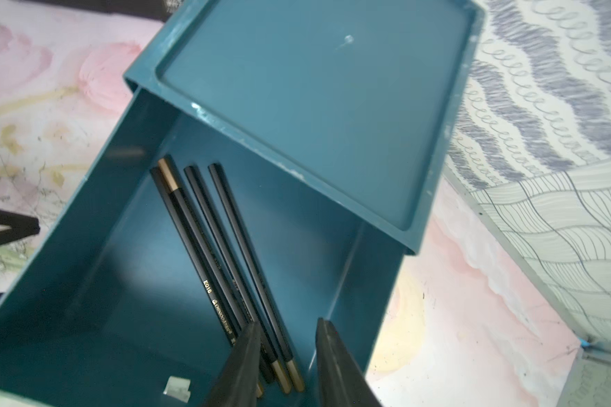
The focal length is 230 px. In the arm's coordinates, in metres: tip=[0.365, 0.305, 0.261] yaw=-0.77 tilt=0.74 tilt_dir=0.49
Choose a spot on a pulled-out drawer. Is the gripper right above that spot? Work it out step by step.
Pulled-out drawer: at (64, 287)
Spot straight below the gripper: (255, 300)
Error right in the picture ~ -0.120 m
Error up in the picture ~ 0.012 m
Picture right, in the arm's axes = (cos(yaw), sin(yaw)) = (cos(-0.77), sin(-0.77)) = (0.718, -0.696)
Picture up, in the arm's axes = (-sin(yaw), cos(yaw)) = (0.696, 0.718)
Move = error right * picture right + error up * picture up = -0.120 * (0.718, -0.696) + 0.012 * (0.696, 0.718) = (-0.078, 0.092) m
New position = tip + move = (0.365, 0.305) + (-0.078, 0.092) = (0.287, 0.397) m
Distance to move = sqrt((-0.078)**2 + 0.092**2) = 0.121 m
Lined up (within 0.02 m)? 0.121 >= 0.02, so no
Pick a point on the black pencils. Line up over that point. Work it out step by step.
Black pencils: at (222, 251)
Spot straight below the gripper: (255, 300)
Error right in the picture ~ -0.026 m
Error up in the picture ~ 0.034 m
Picture right, in the arm's axes = (cos(yaw), sin(yaw)) = (cos(-0.77), sin(-0.77)) = (0.718, -0.696)
Picture up, in the arm's axes = (-sin(yaw), cos(yaw)) = (0.696, 0.718)
Move = error right * picture right + error up * picture up = -0.026 * (0.718, -0.696) + 0.034 * (0.696, 0.718) = (0.005, 0.043) m
New position = tip + move = (0.365, 0.305) + (0.005, 0.043) = (0.370, 0.348) m
Distance to move = sqrt(0.005**2 + 0.043**2) = 0.043 m
Already lined up (within 0.02 m)? 0.043 >= 0.02, so no
